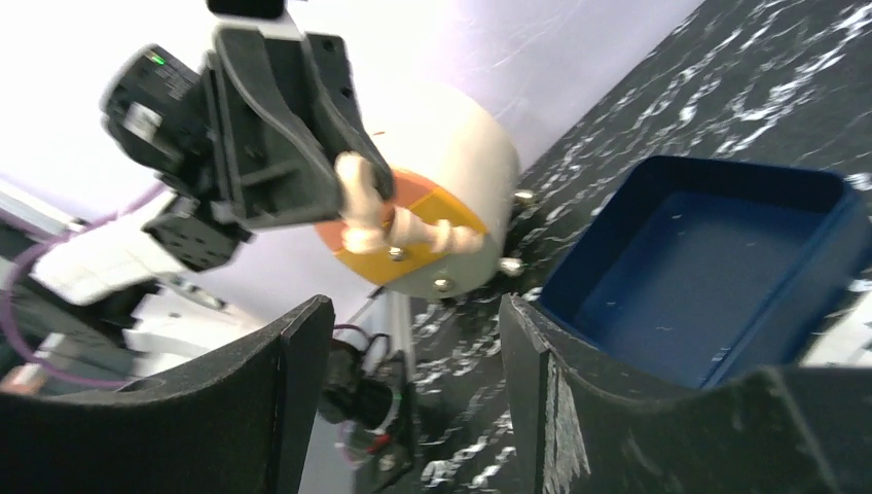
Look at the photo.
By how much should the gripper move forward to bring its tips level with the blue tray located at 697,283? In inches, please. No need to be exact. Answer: 5
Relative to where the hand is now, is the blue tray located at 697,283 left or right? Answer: right
